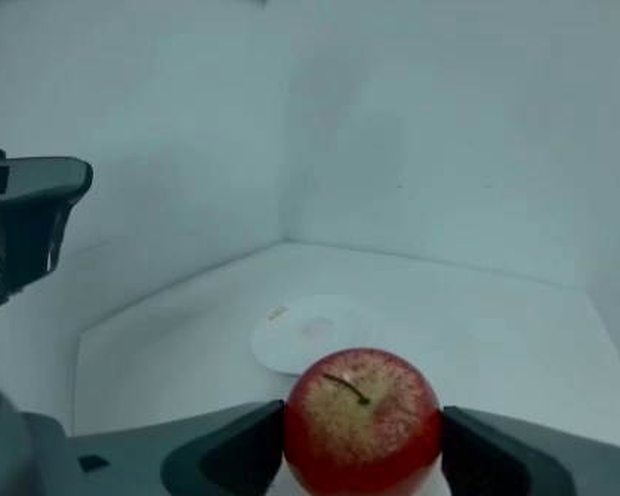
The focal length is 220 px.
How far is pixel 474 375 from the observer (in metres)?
0.15

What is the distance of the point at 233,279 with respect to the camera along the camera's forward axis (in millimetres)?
501

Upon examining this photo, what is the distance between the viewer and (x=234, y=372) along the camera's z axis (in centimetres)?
22.5

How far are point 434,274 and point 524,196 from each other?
0.21 metres

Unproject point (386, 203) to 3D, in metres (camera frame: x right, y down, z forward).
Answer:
(0.164, -0.101, 0.472)

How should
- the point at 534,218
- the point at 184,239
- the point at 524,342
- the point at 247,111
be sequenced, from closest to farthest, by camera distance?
the point at 524,342
the point at 534,218
the point at 184,239
the point at 247,111

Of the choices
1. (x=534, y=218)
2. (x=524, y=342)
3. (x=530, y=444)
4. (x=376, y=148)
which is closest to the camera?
(x=530, y=444)

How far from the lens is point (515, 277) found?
11.65 inches

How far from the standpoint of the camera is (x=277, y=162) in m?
0.70

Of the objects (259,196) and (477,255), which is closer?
(477,255)

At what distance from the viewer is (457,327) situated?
0.22 m

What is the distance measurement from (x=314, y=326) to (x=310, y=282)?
15.4 cm

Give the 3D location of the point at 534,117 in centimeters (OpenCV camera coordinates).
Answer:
(33.7, -23.6, 23.2)

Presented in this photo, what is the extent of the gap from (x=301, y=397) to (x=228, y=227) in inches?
24.63

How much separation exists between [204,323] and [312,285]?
0.626ft

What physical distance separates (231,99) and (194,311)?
0.57 meters

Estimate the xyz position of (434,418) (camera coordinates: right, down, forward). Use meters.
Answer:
(0.042, 0.060, 0.056)

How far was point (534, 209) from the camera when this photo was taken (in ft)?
0.86

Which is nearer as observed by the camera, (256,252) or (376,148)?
(376,148)

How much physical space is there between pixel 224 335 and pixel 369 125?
483mm

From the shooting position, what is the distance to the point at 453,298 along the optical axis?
279 millimetres

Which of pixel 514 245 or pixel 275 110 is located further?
pixel 275 110

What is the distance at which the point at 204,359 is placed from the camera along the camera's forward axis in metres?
0.26
